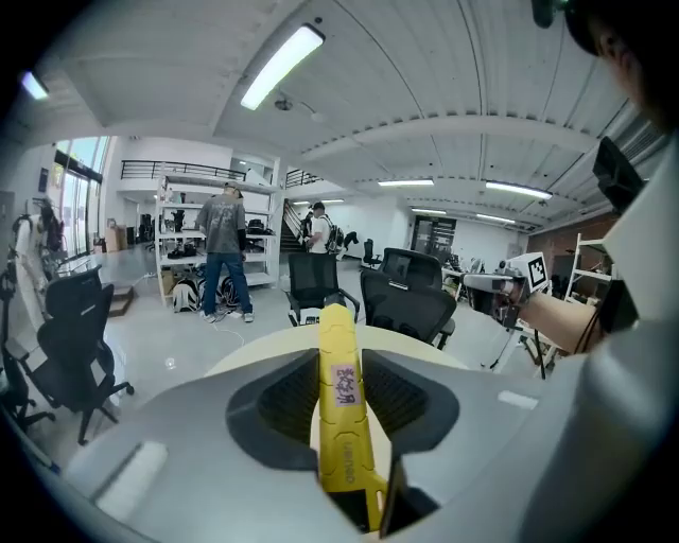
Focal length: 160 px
In this image, the depth of the point at (470,164) is roughly 212 centimeters.
In this image, the depth of the point at (263,299) is roughly 256 centimeters.
In this image, the depth of the point at (314,133) is roughly 226 centimeters.
In this image, the depth of the point at (277,276) is roughly 336 centimeters.
In this image, the depth of the point at (359,235) is roughly 585 centimeters.
In this image, the depth of the point at (310,132) is roughly 222 centimeters.
